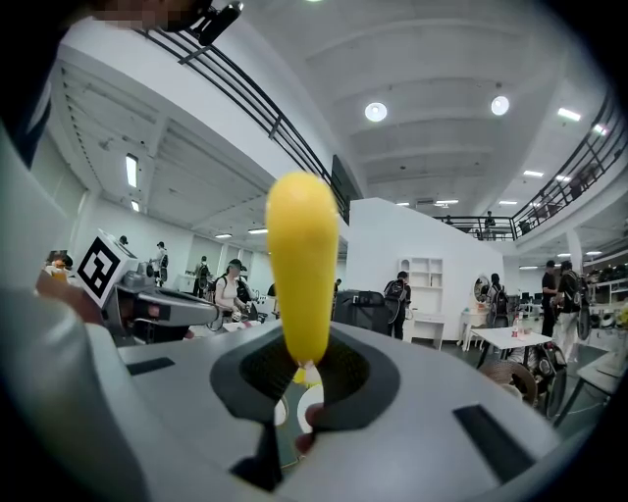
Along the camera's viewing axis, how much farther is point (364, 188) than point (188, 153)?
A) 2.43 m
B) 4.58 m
B)
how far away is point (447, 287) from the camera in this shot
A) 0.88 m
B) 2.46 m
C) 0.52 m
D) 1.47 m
B)
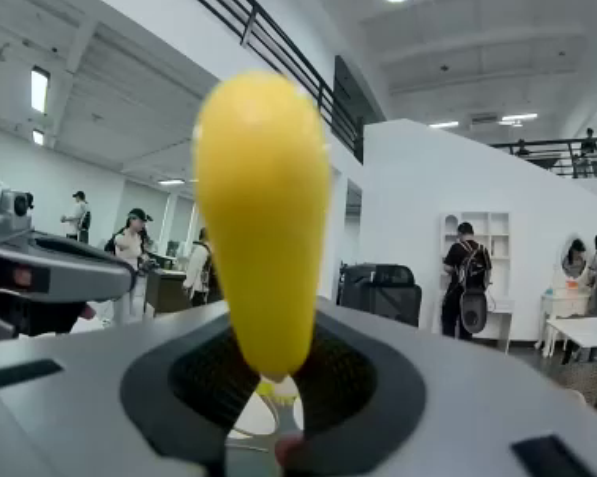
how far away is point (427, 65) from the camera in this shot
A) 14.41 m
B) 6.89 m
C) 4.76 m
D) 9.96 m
C)
